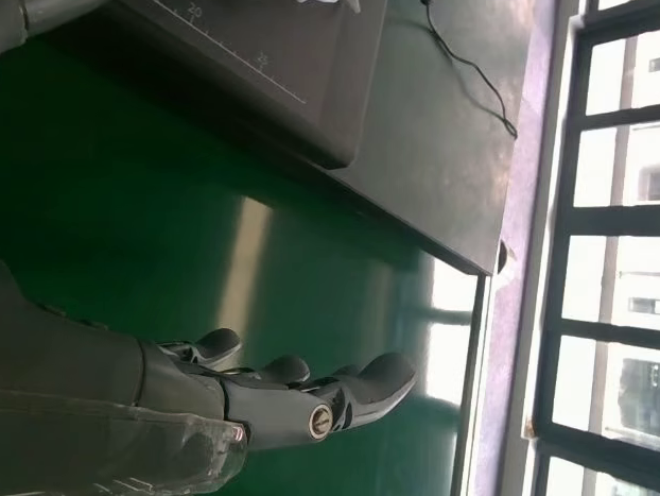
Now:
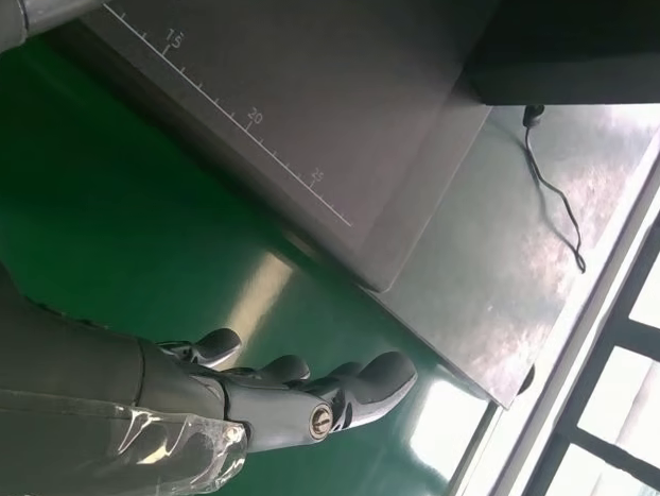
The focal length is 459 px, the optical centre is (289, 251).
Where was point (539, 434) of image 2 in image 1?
[533, 336]
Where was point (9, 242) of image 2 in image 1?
[6, 199]
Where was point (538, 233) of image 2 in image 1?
[466, 105]
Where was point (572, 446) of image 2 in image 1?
[563, 338]
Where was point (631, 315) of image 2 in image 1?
[575, 204]
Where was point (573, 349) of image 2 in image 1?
[537, 250]
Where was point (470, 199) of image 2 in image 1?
[398, 82]
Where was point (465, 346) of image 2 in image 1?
[437, 219]
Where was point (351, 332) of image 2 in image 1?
[335, 234]
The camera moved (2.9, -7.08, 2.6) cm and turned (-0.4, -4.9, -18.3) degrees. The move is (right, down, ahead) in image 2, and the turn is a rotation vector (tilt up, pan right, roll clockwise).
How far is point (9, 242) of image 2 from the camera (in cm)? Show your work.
In image 1: (6, 199)
Lens distortion: small
Corrected for the turn = (6, 199) rotated by (0.4, 4.9, 18.3) degrees = (86, 122)
Parallax in y = 122 - 242 = -120 px
Pixels from centre = 122 - 251 = -129 px
Depth = (focal length × move down - pixels from centre × move ahead) / parallax = (459 × (-7.08) - (-129) × 2.6) / (-120) = (-3249.72 - (-335.4)) / (-120) = -2914.32 / (-120) = 24.3 cm
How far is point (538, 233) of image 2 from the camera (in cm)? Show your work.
In image 1: (466, 105)
Lens distortion: small
Corrected for the turn = (466, 105) rotated by (0.4, 4.9, 18.3) degrees = (552, 167)
Parallax in y = 167 - 233 = -66 px
Pixels from centre = 167 - 251 = -84 px
Depth = (focal length × move down - pixels from centre × move ahead) / parallax = (459 × (-7.08) - (-84) × 2.6) / (-66) = (-3249.72 - (-218.4)) / (-66) = -3031.32 / (-66) = 45.9 cm
